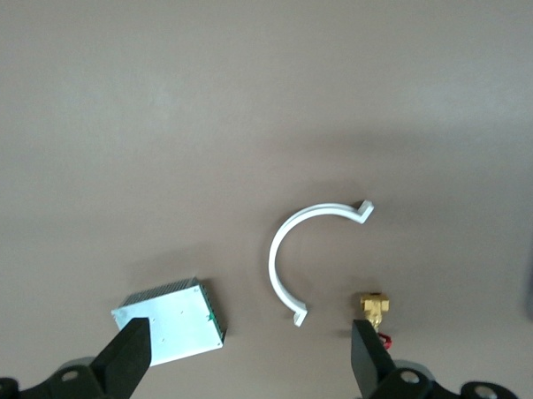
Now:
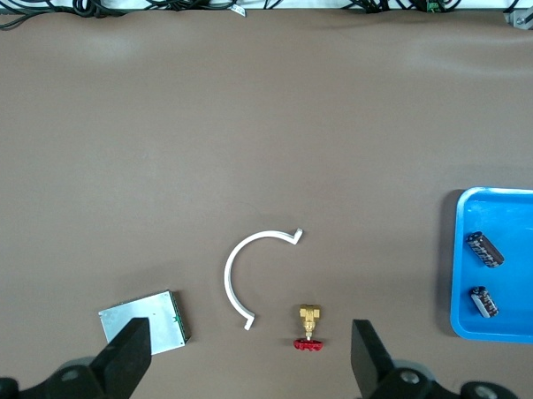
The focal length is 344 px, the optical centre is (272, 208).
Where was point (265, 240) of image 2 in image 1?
[323, 218]
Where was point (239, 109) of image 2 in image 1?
[286, 28]
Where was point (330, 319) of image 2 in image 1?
[398, 309]
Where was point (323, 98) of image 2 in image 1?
[411, 9]
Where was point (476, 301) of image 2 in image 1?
out of view
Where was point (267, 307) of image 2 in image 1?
[320, 296]
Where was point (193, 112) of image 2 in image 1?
[216, 33]
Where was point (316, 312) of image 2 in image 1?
[385, 303]
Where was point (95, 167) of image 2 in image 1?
[81, 118]
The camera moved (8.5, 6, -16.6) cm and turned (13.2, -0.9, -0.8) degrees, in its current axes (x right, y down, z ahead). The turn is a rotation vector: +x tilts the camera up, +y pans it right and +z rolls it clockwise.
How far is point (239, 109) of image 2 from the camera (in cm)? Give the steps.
In image 1: (286, 28)
Lens distortion: small
Without the rotation = (286, 28) rotated by (-13.2, 0.9, 0.8) degrees = (292, 120)
Parallax in x = 292 - 239 = 53 px
Pixels from centre = 292 - 272 = 20 px
Depth = (focal length * move right - pixels from centre * move ahead) / parallax = (344 * 8.5 - 20 * (-16.6)) / 53 = (2924 - (-332)) / 53 = 3256 / 53 = 61.4 cm
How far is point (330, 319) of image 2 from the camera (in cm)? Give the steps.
In image 1: (398, 309)
Lens distortion: small
Without the rotation = (398, 309) rotated by (-13.2, 0.9, 0.8) degrees = (416, 406)
Parallax in y = 406 - 319 = 87 px
Pixels from centre = 406 - 208 = 198 px
Depth = (focal length * move down - pixels from centre * move ahead) / parallax = (344 * 6 - 198 * (-16.6)) / 87 = (2064 - (-3286.8)) / 87 = 5350.8 / 87 = 61.5 cm
